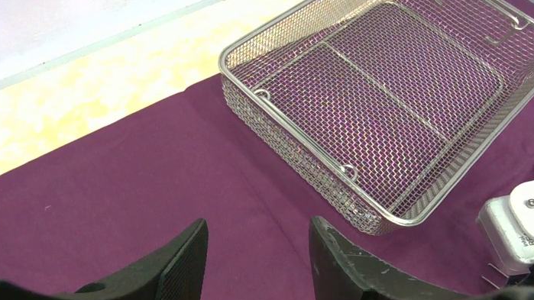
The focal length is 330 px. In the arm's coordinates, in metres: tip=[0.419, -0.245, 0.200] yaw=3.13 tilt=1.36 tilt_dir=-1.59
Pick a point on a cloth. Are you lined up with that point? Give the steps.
Cloth: at (44, 229)
Going straight down, the gripper lands at: (246, 291)
Offset right in the image ≈ -0.194 m
Offset up in the image ≈ 0.052 m
Image right, in the arm's axes = (cos(yaw), sin(yaw)) = (cos(3.13), sin(3.13)) = (-1.000, 0.012)
Image up, in the arm's axes = (-sin(yaw), cos(yaw)) = (-0.012, -1.000)
Move = offset right × image right + offset up × image up = -0.194 × (-1.000, 0.012) + 0.052 × (-0.012, -1.000) = (0.193, -0.054) m
New position = tip + move = (0.419, -0.245) + (0.193, -0.054) = (0.612, -0.299) m
Distance to move = √(0.193² + (-0.054)²) = 0.200 m
Lined up (within 0.02 m)? 0.200 ≥ 0.02, so no
